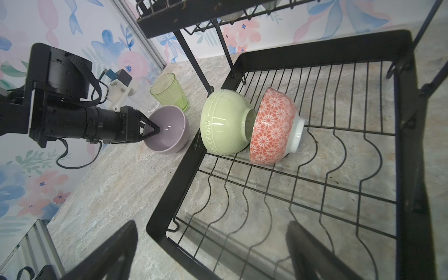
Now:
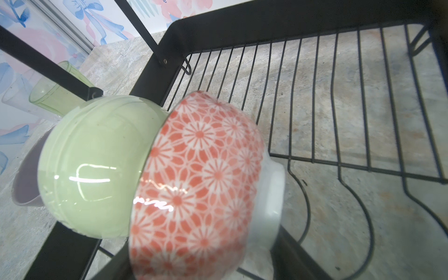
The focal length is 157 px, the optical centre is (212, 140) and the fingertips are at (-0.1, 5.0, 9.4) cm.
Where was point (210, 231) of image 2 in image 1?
[278, 130]
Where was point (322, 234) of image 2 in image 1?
[324, 164]
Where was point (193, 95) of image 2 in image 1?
[269, 89]
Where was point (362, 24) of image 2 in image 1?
[358, 60]
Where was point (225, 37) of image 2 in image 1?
[272, 63]
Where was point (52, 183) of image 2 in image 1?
[211, 121]
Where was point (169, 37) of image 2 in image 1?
[238, 62]
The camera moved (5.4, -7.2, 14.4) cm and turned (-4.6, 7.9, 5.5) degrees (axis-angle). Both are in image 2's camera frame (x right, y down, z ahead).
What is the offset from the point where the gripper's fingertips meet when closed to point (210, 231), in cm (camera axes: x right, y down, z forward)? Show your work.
Match in image 1: (278, 130)
Lens distortion: small
Without the rotation = (278, 130) rotated by (4.6, -7.9, -5.5) degrees = (253, 113)
Shift in y = 113 - 231 = -118 px
Pixels from centre = 113 - 140 = -27 px
Depth = (focal length · move down - pixels from centre · move ahead) / shift = (157 · (-7.2) - (-27) · 14.4) / (-118) = (-1130.4 - (-388.8)) / (-118) = -741.6 / (-118) = 6.3 cm
Right of the camera ≈ 0.0 cm
Down from the camera ≈ 3.4 cm
Offset = (right, down, depth) - fingertips = (0.0, 3.4, 6.3) - (-0.1, 5.0, 9.4) = (0.1, -1.6, -3.1) cm
Between the fingers? no
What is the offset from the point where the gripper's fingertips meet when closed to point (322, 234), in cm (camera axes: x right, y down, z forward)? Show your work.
Match in image 1: (324, 164)
Lens distortion: small
Without the rotation = (324, 164) rotated by (4.6, -7.9, -5.5) degrees = (295, 141)
Shift in y = 141 - 234 = -93 px
Pixels from centre = 141 - 140 = 1 px
Depth = (focal length · move down - pixels from centre · move ahead) / shift = (157 · (-7.2) - 1 · 14.4) / (-93) = (-1130.4 - 14.4) / (-93) = -1144.8 / (-93) = 12.3 cm
Right of the camera ≈ 8.7 cm
Down from the camera ≈ 7.0 cm
Offset = (right, down, depth) - fingertips = (8.7, 7.0, 12.3) - (-0.1, 5.0, 9.4) = (8.8, 2.0, 2.9) cm
Between the fingers? no
